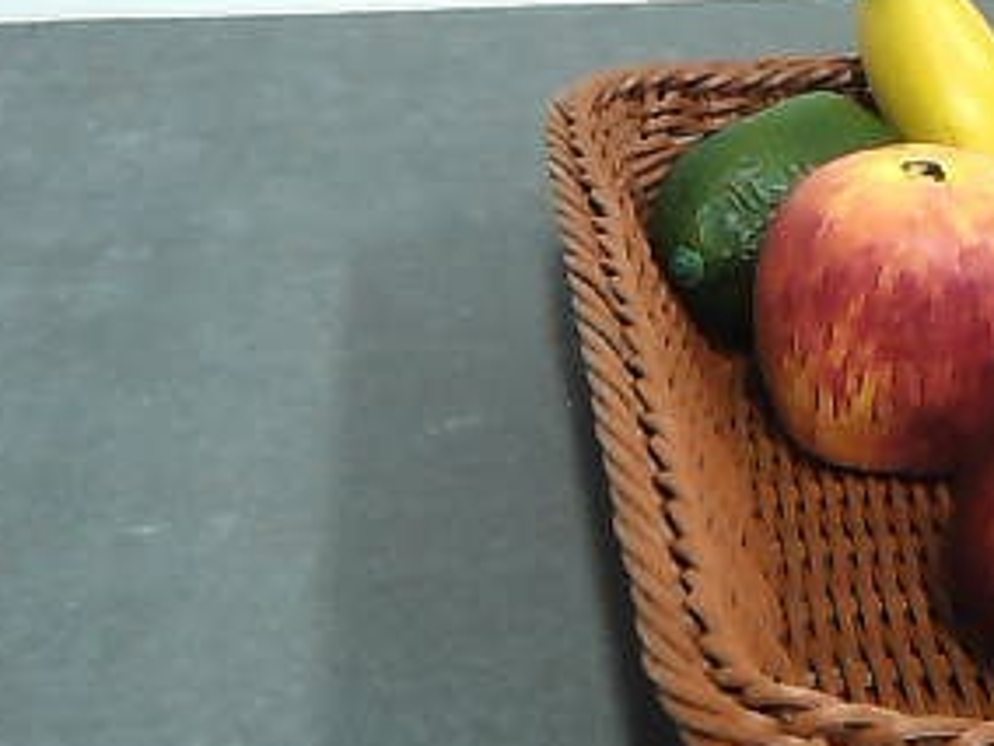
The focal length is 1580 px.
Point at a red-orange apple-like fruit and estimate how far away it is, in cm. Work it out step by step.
Position in the image: (915, 267)
Endpoints: (900, 470), (922, 145)
Apparent size = √((922 − 900)² + (470 − 145)²) = 326 px
True size ≈ 7.2 cm
Depth = focal length × true size ÷ apparent size = 1580 × 7.2 ÷ 326 = 34.9 cm
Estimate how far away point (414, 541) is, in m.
0.36
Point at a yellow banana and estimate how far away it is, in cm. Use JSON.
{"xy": [946, 78], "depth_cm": 41.1}
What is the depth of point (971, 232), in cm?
33.1
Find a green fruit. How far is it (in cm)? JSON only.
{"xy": [719, 197], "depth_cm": 39.4}
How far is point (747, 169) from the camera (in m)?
0.40
